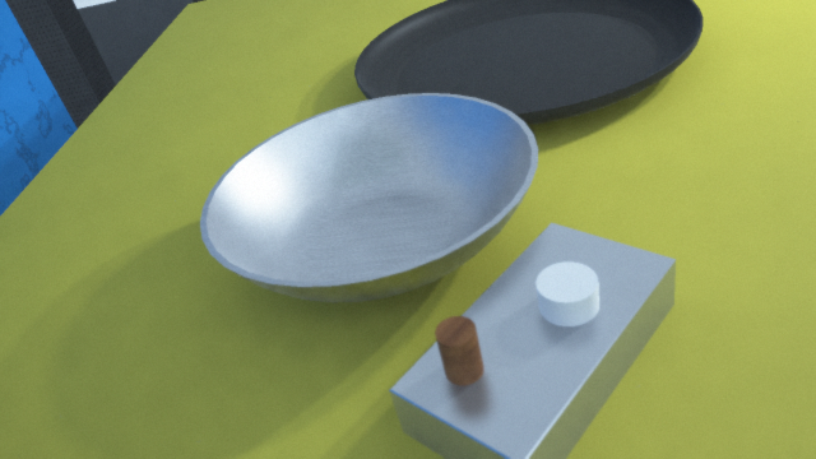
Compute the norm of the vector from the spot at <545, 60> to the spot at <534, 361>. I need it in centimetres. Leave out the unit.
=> 30.2
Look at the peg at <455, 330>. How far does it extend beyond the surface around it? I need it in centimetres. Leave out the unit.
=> 1.9
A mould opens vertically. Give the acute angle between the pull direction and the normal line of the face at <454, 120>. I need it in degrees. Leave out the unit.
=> 56
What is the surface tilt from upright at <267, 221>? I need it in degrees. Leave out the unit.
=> 46
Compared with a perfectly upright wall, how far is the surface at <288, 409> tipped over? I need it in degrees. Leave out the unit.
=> 90
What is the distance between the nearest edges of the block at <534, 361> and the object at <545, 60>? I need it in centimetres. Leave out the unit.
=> 10.8
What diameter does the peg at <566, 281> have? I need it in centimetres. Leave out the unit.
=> 2.2
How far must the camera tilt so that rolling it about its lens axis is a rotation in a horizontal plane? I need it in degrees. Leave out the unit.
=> 55
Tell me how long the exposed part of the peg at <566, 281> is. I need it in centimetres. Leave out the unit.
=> 1.2
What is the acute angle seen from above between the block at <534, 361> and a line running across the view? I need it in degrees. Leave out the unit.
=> 49
